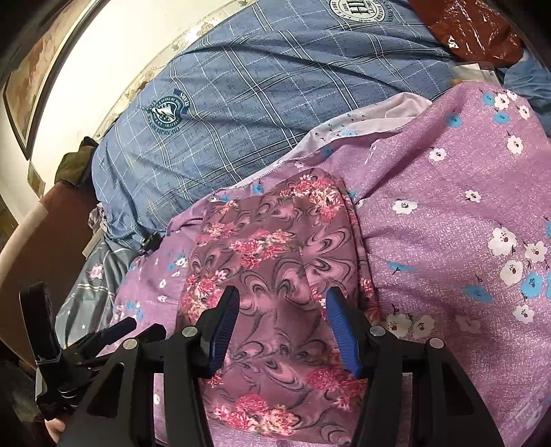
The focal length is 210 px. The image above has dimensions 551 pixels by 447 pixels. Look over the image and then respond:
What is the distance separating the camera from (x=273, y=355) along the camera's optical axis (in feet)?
0.463

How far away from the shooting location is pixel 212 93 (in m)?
0.393

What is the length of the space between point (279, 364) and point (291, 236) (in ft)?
0.396

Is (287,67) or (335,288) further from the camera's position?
(287,67)

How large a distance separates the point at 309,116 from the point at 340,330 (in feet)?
1.338

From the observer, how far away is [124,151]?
499 millimetres

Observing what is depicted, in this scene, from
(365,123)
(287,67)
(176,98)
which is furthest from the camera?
(176,98)

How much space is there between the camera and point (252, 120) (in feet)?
1.324

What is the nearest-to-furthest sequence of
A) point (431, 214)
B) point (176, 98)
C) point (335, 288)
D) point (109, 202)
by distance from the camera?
1. point (335, 288)
2. point (431, 214)
3. point (176, 98)
4. point (109, 202)

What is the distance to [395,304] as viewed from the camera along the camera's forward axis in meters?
0.142

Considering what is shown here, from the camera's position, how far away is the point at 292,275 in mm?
171

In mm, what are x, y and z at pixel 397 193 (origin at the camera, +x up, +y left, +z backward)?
(48, -134, -211)

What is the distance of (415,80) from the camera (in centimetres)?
28.6

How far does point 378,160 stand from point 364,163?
4.8 cm

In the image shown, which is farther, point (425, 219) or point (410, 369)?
point (425, 219)

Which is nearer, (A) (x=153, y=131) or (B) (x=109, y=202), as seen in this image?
(A) (x=153, y=131)

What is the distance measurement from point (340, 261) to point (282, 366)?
0.096 meters

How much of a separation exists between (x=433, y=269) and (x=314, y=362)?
0.117m

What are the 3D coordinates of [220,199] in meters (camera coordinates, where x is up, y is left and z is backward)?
(0.077, 0.128, -0.445)

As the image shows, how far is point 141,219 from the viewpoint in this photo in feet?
1.879

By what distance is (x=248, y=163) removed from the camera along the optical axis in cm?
45.3

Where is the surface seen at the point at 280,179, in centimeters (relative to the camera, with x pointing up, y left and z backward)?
(10.6, -0.2, -39.5)

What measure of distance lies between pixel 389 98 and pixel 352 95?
3.05 inches

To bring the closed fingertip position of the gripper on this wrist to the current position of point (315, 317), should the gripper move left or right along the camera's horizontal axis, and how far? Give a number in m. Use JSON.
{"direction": "right", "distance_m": 0.025}

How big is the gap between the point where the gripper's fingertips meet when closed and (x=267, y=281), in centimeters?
4.9

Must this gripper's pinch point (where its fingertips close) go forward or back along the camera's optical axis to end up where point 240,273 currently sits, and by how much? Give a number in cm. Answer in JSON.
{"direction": "forward", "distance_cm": 6.9}

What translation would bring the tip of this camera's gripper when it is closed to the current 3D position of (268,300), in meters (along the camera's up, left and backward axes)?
(-0.015, 0.010, -0.034)
